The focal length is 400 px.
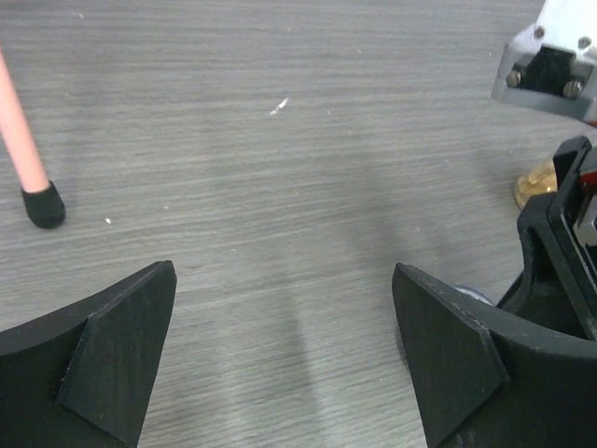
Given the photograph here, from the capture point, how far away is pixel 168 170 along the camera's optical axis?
0.915ft

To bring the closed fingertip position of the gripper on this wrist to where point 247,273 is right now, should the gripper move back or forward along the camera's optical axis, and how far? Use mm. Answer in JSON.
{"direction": "forward", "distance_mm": 111}

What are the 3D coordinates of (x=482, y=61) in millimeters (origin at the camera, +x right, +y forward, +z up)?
(193, 423, 170)

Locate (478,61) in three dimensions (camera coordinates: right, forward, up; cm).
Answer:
(18.7, 42.1, 16.9)

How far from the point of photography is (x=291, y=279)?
0.266 meters

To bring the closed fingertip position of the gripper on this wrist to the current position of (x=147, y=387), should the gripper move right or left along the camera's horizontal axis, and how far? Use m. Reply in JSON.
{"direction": "left", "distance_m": 0.040}

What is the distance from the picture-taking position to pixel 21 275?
226mm

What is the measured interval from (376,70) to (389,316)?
0.756ft

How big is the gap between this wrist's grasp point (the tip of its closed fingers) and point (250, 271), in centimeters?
11.6

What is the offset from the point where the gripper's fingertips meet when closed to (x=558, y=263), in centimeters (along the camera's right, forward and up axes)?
(10.7, 0.7, 0.3)

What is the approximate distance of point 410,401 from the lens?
250 millimetres

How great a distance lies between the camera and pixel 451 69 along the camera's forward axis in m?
0.403

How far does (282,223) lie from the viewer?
0.282 m

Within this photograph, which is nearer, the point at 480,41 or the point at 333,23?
the point at 333,23

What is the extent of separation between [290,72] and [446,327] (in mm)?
296

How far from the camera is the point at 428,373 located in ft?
0.379

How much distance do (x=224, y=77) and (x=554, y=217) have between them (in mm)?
264

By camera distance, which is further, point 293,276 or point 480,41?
point 480,41

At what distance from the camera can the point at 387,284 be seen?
0.924 feet

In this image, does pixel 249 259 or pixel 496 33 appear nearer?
pixel 249 259

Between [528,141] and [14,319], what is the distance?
430 millimetres

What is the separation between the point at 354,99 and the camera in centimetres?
35.3

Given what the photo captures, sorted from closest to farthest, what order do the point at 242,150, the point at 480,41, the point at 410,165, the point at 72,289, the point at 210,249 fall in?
the point at 72,289
the point at 210,249
the point at 242,150
the point at 410,165
the point at 480,41

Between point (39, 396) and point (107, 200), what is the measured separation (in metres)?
0.211

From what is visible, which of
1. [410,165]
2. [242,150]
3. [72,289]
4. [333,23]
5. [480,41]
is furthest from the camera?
[480,41]

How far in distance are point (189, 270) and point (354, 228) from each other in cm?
12.0

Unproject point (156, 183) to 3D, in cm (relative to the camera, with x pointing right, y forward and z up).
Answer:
(-9.7, 27.3, 2.8)
